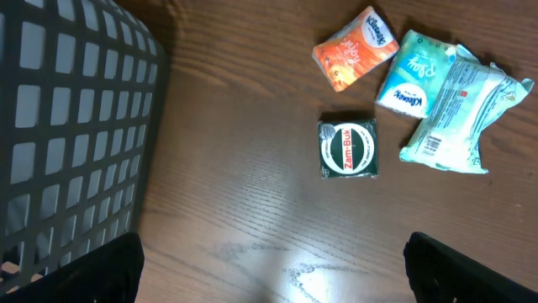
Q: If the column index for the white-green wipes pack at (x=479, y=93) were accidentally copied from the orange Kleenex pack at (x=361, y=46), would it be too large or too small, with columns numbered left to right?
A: too small
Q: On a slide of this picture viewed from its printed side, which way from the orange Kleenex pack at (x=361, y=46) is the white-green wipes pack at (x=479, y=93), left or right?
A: right
